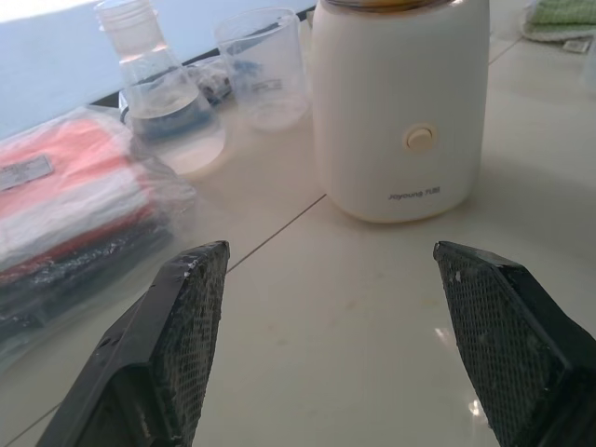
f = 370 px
Input: So which is further, the spot at (196, 348) or the spot at (31, 318)?
Output: The spot at (31, 318) is further.
Input: Out of the spot at (112, 144) and the spot at (424, 14), which one is the farther away?
Output: I think the spot at (112, 144).
Input: Between the spot at (373, 283) and the spot at (454, 254), which is nearer the lens?
Output: The spot at (454, 254), by the look of it.
